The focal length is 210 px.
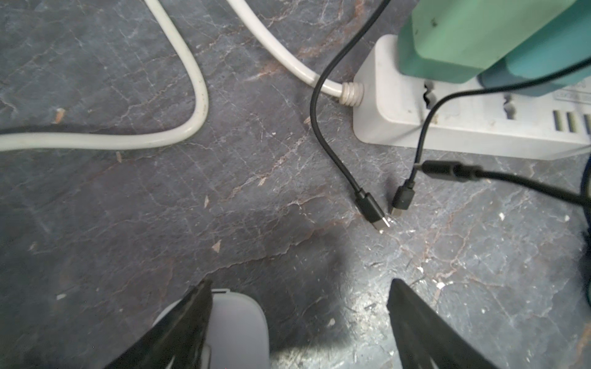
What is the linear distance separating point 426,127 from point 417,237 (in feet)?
0.211

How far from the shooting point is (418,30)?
0.303ft

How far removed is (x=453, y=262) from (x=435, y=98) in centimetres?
9.4

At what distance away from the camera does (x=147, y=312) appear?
0.344ft

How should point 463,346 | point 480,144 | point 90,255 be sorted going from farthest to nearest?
point 480,144, point 90,255, point 463,346

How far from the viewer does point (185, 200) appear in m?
0.115

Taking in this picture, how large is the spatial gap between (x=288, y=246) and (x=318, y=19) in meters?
0.143

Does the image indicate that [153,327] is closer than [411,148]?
Yes

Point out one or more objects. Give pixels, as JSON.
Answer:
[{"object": "white mouse", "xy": [238, 323]}]

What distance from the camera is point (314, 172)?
127 mm

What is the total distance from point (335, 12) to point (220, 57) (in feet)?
0.280

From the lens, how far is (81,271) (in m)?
0.104

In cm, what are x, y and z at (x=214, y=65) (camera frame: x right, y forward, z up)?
(-5.2, 12.8, 6.6)

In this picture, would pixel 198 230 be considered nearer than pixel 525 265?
Yes

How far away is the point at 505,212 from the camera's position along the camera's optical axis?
5.47 inches

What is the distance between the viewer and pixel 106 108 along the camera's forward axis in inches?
4.60

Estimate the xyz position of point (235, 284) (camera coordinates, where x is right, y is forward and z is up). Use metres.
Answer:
(-0.034, 0.112, -0.054)

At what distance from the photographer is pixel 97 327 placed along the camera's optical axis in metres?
0.101
